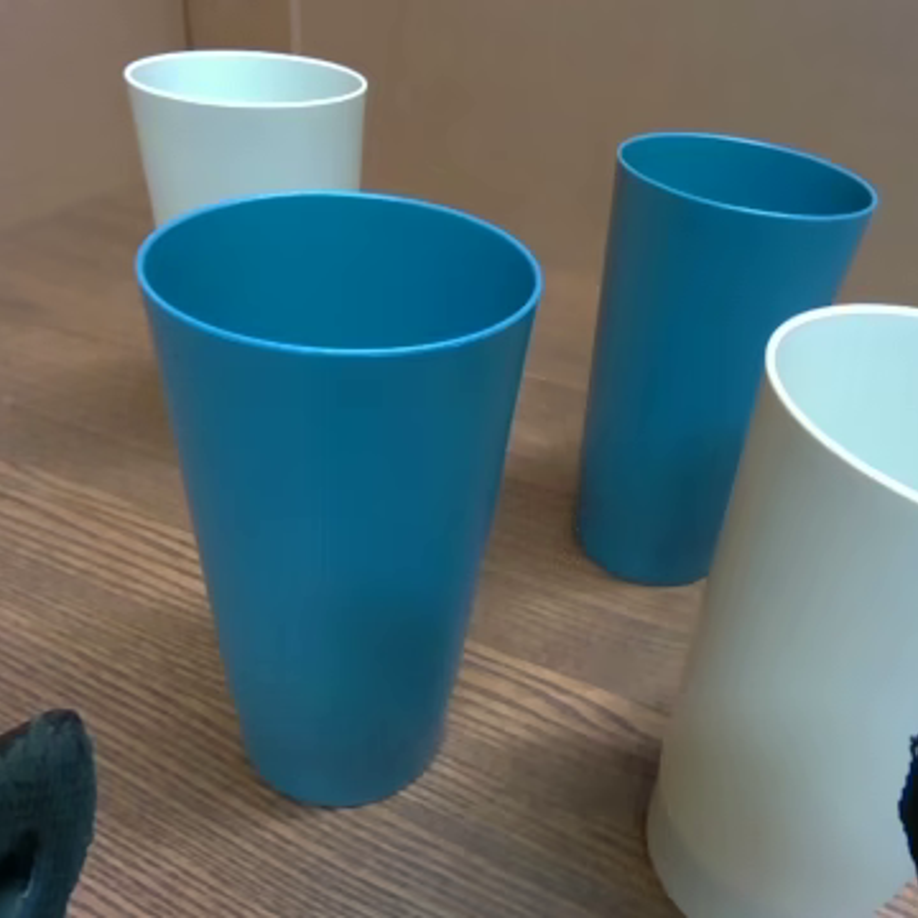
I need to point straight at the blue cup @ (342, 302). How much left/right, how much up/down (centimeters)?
You'd go 5 cm left and 1 cm up.

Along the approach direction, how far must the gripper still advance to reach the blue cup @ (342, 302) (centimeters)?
16 cm or so.

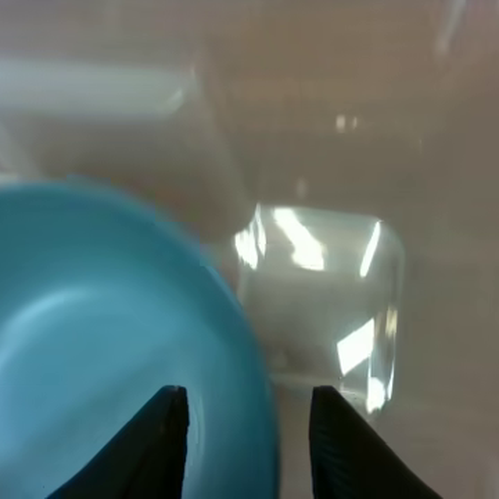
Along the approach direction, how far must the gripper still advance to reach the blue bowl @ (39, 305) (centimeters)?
7 cm or so.

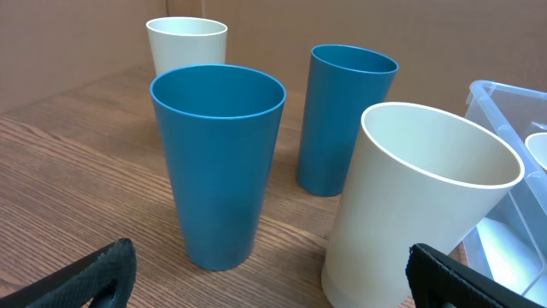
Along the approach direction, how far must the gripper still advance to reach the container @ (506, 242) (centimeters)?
17 cm or so.

